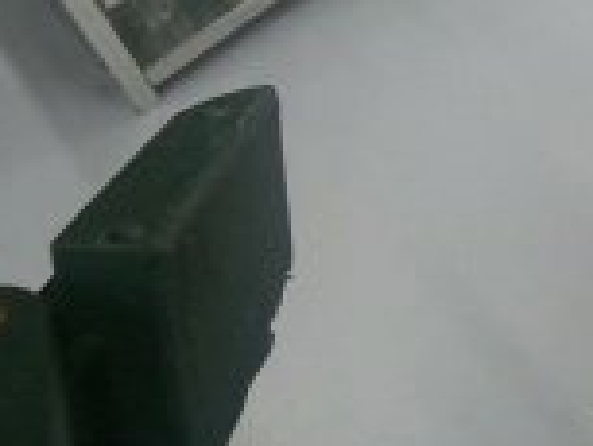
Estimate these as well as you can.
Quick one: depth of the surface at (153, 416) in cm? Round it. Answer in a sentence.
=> The surface at (153, 416) lies at roughly 8 centimetres from the camera.
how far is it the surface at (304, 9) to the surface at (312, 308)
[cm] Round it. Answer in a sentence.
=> The distance separating the surface at (304, 9) and the surface at (312, 308) is roughly 10 centimetres.
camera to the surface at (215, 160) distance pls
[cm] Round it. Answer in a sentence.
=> As far as I can tell, the surface at (215, 160) is 9 centimetres from the camera.
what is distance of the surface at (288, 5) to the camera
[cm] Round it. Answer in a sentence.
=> The distance from the camera to the surface at (288, 5) is 26 centimetres.
